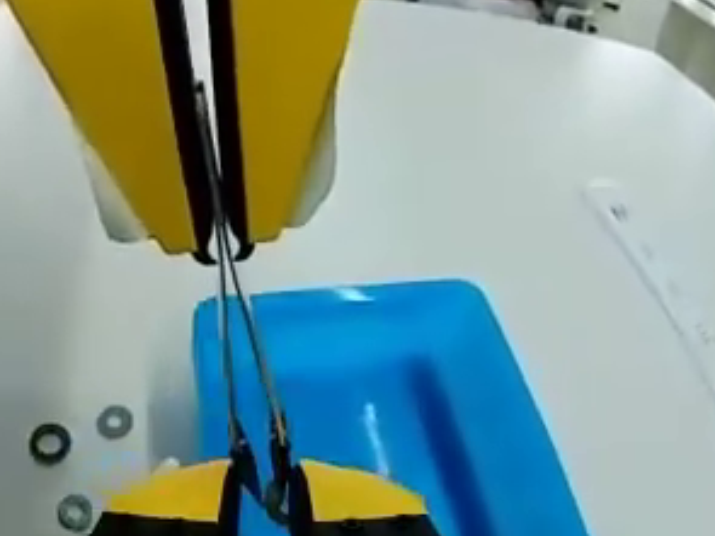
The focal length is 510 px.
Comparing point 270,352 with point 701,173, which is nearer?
point 270,352

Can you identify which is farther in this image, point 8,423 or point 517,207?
point 517,207

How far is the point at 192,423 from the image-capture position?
0.204 meters

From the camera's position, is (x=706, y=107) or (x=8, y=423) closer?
(x=8, y=423)

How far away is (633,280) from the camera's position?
335mm

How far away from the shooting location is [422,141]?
15.75 inches

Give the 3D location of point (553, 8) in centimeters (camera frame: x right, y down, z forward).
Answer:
(86.7, -105.3, 184.9)

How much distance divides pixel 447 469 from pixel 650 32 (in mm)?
3122

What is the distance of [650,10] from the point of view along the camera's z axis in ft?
7.734

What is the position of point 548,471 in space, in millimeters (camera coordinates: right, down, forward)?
(71, 73, 165)

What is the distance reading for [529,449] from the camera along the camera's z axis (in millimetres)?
174

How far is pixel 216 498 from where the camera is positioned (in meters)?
0.085

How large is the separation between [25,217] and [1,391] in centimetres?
12.4

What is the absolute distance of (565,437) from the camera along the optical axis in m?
0.236

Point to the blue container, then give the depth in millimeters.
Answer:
(461, 418), 216 millimeters

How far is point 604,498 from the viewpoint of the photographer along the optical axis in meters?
0.214

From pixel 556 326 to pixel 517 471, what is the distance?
0.130 metres

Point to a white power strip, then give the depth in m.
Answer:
(691, 321), 0.315 m

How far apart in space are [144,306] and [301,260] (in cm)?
9.0
